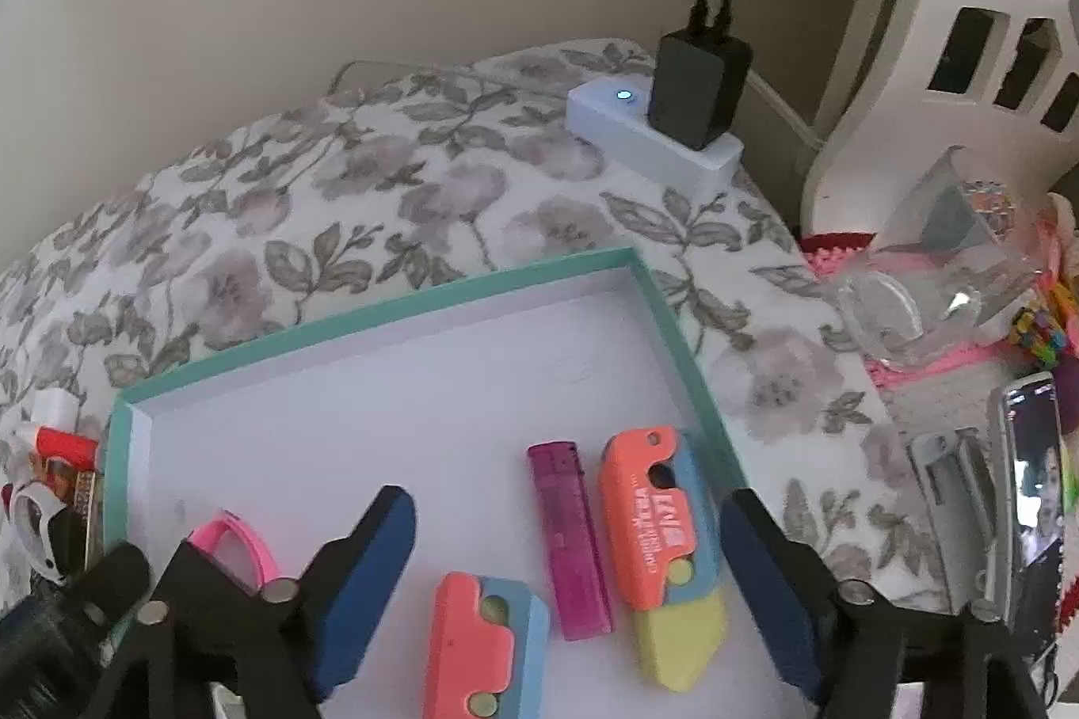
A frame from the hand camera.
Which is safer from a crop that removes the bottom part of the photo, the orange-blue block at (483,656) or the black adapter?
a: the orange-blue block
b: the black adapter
b
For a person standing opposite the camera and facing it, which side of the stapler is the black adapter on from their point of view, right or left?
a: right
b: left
a
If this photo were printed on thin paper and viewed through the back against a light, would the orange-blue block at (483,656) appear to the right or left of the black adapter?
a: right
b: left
a
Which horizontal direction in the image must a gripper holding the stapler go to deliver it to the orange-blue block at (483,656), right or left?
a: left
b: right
a
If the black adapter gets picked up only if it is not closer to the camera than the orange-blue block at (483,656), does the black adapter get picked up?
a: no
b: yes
b
